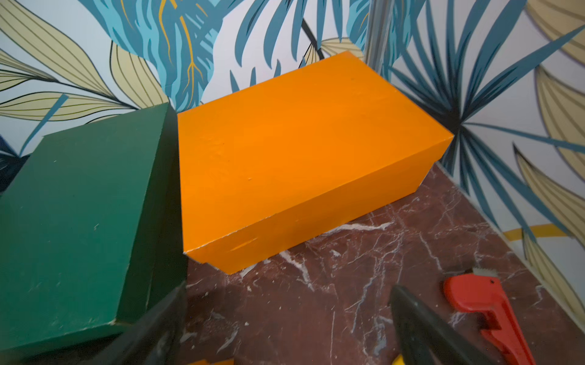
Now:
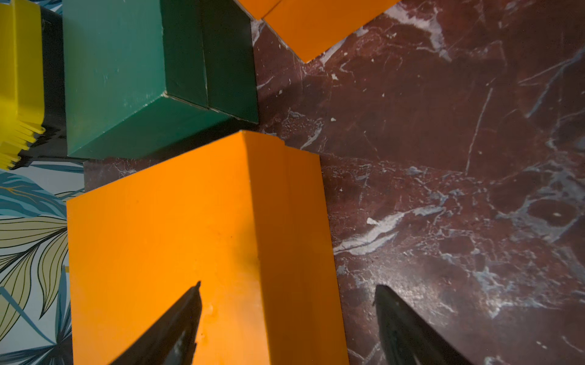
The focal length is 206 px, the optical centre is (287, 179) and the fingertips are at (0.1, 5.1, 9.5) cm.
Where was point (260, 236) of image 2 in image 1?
out of view
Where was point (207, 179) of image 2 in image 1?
out of view
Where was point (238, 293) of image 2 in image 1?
out of view
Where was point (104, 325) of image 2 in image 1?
out of view
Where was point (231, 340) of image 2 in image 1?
out of view
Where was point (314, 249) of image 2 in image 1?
out of view
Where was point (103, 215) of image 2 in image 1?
out of view
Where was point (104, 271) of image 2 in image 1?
out of view
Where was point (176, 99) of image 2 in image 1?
[120, 324]
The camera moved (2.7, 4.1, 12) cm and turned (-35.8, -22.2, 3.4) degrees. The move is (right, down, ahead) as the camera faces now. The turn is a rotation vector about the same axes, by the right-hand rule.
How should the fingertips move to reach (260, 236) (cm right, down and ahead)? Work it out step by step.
In image 1: out of view, so can't triangulate
Depth ≈ 12.2 cm
Right of the camera ≈ -1.6 cm
Down from the camera ≈ 3.2 cm
From the fingertips = (right, down, depth) - fingertips = (-1.6, 3.2, 12.2) - (0.1, 5.1, 9.5) = (-1.7, -1.9, 2.7) cm
Is that point where the fingertips would close? no
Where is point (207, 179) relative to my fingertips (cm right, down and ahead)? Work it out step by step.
In image 1: out of view, so can't triangulate
Depth ≈ 13.6 cm
Right of the camera = (x - centre x) * depth / focal length = (207 - 287) * 13.6 / 206 = -5.3 cm
Down from the camera = (y - centre y) * depth / focal length = (179 - 179) * 13.6 / 206 = 0.0 cm
From the fingertips = (right, down, depth) - fingertips = (-5.3, 0.0, 13.6) - (0.1, 5.1, 9.5) = (-5.4, -5.1, 4.1) cm
Is that point where the fingertips would close? no
